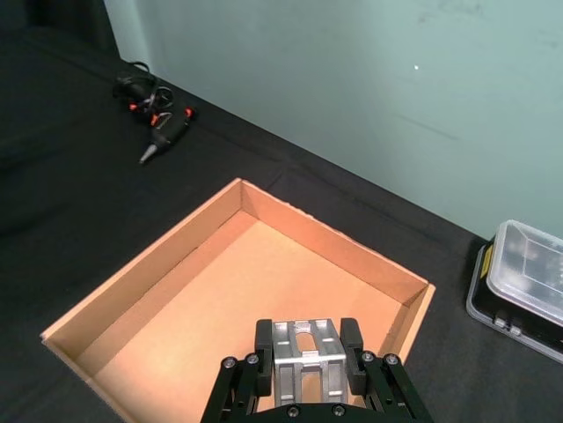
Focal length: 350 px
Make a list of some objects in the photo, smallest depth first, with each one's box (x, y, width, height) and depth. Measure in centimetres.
- brown cardboard box: [42, 180, 393, 243]; 26.2 cm
- clear plastic case: [486, 220, 77, 106]; 28.4 cm

